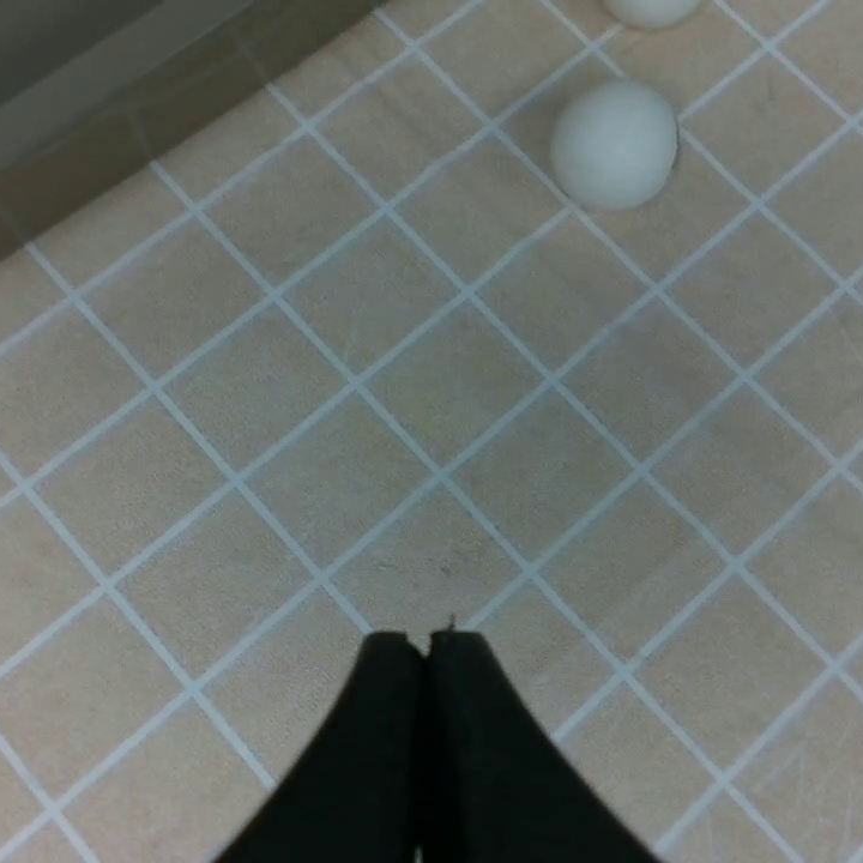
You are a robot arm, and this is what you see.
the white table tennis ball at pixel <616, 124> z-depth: 328 mm.
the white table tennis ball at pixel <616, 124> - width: 37 mm.
